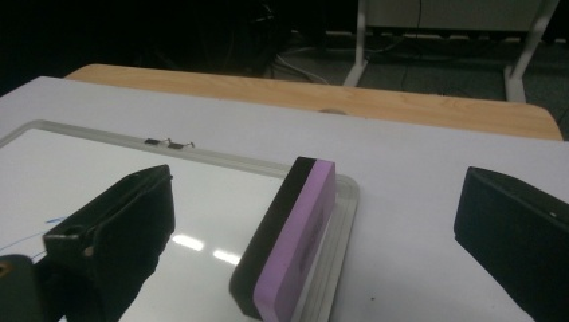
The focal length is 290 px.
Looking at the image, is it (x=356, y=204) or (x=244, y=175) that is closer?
(x=356, y=204)

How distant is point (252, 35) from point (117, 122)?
1369 millimetres

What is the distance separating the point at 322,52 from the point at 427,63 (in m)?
0.65

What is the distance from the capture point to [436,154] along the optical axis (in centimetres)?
28.7

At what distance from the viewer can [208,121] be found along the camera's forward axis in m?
0.37

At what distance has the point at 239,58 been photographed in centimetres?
155.9

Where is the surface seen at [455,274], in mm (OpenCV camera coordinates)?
(120, 79, 202)

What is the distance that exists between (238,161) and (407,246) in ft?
0.56

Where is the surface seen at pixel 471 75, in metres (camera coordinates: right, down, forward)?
(1.005, -0.455, 1.552)

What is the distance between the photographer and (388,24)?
154.3 centimetres

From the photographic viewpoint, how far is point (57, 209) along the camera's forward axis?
10.88 inches

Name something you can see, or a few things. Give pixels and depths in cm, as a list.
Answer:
- eraser (289, 235): 17.1 cm

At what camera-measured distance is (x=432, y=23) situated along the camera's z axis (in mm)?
1457

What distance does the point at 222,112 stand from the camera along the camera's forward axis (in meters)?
0.38

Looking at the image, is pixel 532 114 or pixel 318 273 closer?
pixel 318 273

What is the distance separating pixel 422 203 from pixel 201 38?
1.53 meters

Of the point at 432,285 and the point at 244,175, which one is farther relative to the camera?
the point at 244,175

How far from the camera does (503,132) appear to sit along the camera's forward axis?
0.33 meters
